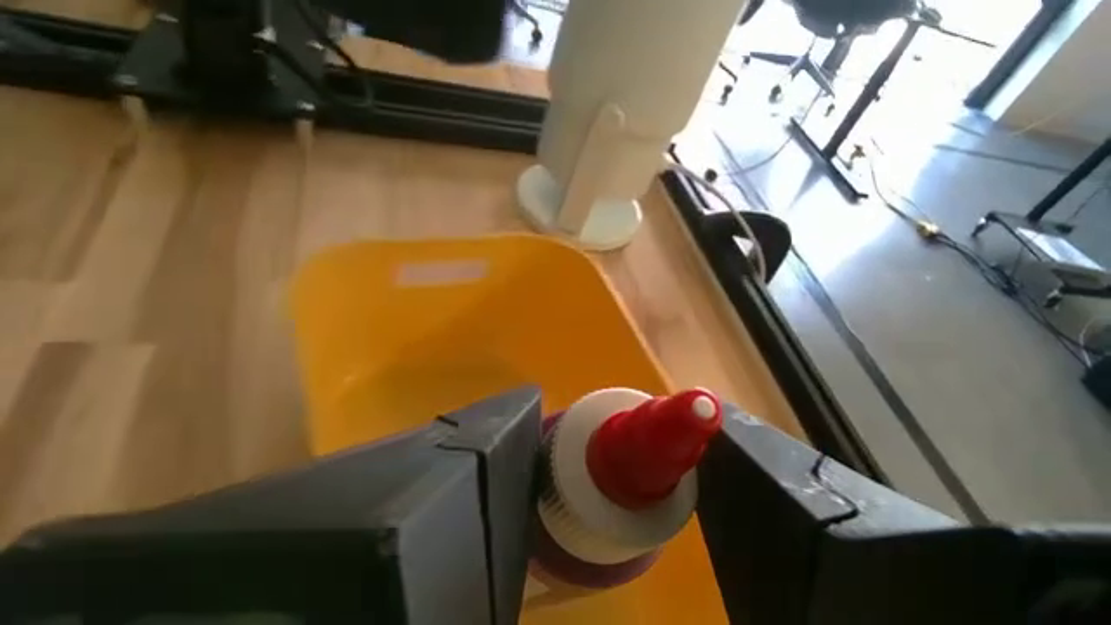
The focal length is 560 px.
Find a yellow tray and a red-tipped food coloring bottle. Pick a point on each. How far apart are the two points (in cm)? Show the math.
Yellow tray: at (436, 339), depth ≈ 29.8 cm
Red-tipped food coloring bottle: at (629, 469), depth ≈ 8.2 cm
Offset in the image plane ≈ 7.8 cm
Depth offset = 29.8 − 8.2 = 21.6 cm
Straight-line distance = √(offset in the image plane² + depth offset²) = √(7.8² + 21.6²) = 23.0 cm
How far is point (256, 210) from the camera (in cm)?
35.4
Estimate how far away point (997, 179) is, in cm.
344.9
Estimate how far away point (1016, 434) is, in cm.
181.5
